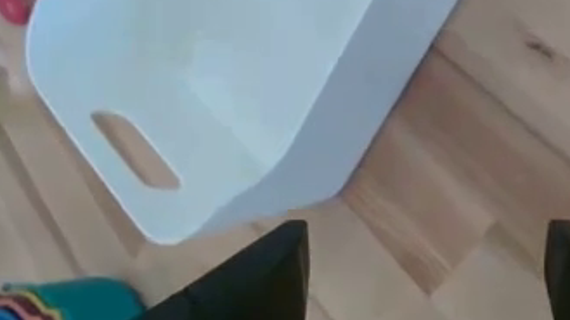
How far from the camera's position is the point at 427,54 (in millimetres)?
220

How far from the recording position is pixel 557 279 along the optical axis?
92mm

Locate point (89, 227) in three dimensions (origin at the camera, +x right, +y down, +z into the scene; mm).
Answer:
(-123, 43, 384)

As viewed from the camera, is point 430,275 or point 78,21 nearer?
point 430,275

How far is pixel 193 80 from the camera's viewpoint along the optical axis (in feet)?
1.007

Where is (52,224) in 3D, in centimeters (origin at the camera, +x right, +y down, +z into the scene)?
(-15.7, 4.4, 41.5)

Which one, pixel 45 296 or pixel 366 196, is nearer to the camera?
pixel 366 196

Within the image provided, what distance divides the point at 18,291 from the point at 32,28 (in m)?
0.144

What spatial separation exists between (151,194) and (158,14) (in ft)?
0.351

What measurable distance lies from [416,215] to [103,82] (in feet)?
0.510

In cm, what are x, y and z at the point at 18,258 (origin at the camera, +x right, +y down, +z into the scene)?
(-19.3, 7.3, 44.7)

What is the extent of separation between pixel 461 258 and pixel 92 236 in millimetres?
257

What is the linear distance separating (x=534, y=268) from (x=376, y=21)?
4.11 inches

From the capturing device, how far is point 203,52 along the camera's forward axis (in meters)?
0.304

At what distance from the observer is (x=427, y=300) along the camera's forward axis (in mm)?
219

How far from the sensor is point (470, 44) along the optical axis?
0.207 m

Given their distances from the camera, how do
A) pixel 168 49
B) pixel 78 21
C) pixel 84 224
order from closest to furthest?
pixel 78 21
pixel 168 49
pixel 84 224

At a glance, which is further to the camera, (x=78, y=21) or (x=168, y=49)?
(x=168, y=49)

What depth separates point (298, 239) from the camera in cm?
9.5

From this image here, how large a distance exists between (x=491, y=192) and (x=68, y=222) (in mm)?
299

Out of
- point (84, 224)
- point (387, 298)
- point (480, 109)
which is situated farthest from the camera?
point (84, 224)

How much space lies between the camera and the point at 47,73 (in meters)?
0.258

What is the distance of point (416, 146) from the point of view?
22.3 cm
